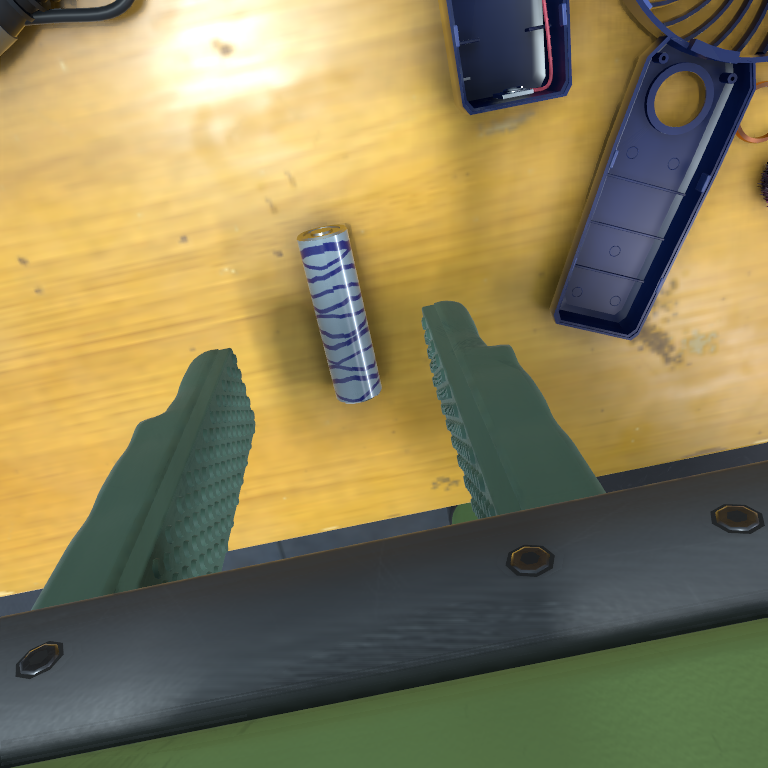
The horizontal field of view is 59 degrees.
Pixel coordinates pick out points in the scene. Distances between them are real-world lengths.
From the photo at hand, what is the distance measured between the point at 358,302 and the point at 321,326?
0.016 metres

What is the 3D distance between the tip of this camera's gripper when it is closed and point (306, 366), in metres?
0.088

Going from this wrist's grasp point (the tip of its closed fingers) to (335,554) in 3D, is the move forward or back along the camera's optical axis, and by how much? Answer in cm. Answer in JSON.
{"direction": "back", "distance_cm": 11.0}

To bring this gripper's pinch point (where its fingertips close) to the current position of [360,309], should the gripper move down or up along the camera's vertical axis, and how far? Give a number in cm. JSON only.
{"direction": "up", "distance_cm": 2.3}

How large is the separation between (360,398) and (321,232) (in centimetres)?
6.3

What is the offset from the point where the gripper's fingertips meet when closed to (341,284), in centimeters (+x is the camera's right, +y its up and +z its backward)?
(-0.2, 3.0, -5.6)

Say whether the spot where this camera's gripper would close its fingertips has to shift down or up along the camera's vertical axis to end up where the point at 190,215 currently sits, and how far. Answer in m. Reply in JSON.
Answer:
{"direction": "up", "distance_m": 0.056}

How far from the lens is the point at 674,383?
285 millimetres

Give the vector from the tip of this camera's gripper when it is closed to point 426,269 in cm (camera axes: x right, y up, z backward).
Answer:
(2.9, 3.9, -7.3)

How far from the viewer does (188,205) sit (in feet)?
0.799

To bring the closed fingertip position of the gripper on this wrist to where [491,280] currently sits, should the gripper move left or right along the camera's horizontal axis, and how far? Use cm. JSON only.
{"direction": "right", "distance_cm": 5.4}

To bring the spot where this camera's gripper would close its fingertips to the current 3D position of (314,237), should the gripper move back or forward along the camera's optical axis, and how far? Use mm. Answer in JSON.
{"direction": "forward", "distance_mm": 49}

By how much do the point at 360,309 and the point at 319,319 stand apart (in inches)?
0.61

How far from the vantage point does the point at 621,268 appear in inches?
10.25

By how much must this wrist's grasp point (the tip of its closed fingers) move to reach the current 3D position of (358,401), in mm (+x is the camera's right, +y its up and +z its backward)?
(3, -11, -74)

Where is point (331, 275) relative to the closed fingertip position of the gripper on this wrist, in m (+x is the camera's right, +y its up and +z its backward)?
(-0.005, 0.033, -0.054)

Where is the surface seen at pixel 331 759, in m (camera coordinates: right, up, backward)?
(-0.004, -0.028, -0.052)

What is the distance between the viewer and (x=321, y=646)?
6.3 cm

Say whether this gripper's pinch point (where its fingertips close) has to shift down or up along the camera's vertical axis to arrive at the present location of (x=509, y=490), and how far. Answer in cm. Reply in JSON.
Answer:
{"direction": "down", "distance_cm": 2.0}

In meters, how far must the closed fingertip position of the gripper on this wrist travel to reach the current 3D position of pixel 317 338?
0.084
